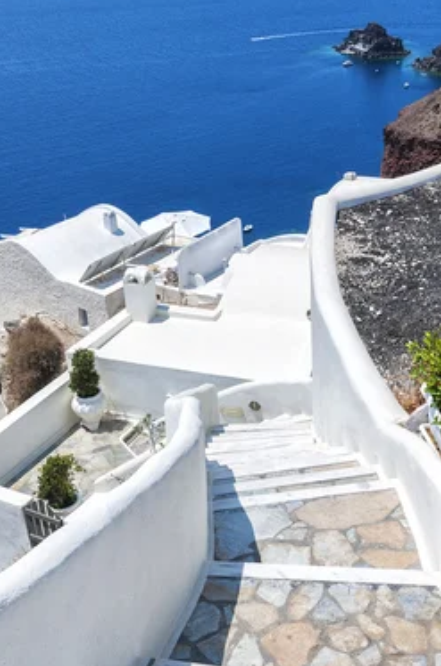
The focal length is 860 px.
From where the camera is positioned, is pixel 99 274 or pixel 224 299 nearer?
pixel 224 299

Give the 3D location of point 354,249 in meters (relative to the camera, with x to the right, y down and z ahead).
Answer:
(1.62, -1.02, 10.47)

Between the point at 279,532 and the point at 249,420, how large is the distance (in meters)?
6.23

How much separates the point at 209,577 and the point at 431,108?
23.9 metres

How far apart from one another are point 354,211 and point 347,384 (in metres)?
3.93

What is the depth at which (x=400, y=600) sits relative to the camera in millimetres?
5244

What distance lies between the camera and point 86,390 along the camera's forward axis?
13943mm

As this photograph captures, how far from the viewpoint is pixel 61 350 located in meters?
20.2

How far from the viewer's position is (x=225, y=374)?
1471 cm

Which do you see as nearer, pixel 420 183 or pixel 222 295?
pixel 420 183

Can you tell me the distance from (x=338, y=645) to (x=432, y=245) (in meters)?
6.45

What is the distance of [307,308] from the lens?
16.9 metres

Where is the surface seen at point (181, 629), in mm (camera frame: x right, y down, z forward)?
(-242, 1810, 5317)

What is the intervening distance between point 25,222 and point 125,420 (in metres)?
29.6

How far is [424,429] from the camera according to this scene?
6.46 meters

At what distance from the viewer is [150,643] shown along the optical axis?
5.02m

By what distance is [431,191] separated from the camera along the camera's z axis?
38.5ft

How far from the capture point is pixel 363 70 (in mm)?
71164

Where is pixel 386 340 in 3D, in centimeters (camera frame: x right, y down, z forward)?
(167, 7, 878)

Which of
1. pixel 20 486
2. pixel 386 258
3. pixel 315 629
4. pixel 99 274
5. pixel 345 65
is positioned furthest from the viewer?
pixel 345 65

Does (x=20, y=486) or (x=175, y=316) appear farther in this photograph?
(x=175, y=316)

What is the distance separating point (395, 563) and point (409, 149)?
68.6 feet

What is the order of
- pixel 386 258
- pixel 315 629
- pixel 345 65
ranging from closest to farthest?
pixel 315 629 < pixel 386 258 < pixel 345 65
